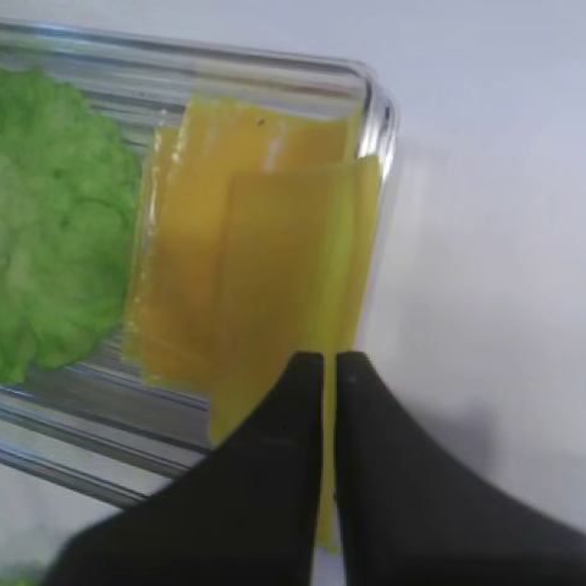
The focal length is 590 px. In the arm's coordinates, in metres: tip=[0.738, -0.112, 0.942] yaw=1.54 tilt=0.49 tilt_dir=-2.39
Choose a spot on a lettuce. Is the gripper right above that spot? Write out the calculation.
Lettuce: pixel (38, 173)
Spot straight below the gripper: (423, 335)
Error right in the picture ≈ -0.138 m
Error up in the picture ≈ 0.058 m
Picture right, in the arm's axes = (cos(yaw), sin(yaw)) = (cos(1.54), sin(1.54)) = (0.031, 1.000)
Picture up, in the arm's axes = (-sin(yaw), cos(yaw)) = (-1.000, 0.031)
Move = error right × picture right + error up × picture up = -0.138 × (0.031, 1.000) + 0.058 × (-1.000, 0.031) = (-0.062, -0.136) m
Goal = tip + move = (0.738, -0.112) + (-0.062, -0.136) = (0.676, -0.248) m
Distance to move = √((-0.062)² + (-0.136)²) = 0.149 m
Lined up (within 0.02 m)? 0.149 ≥ 0.02, so no
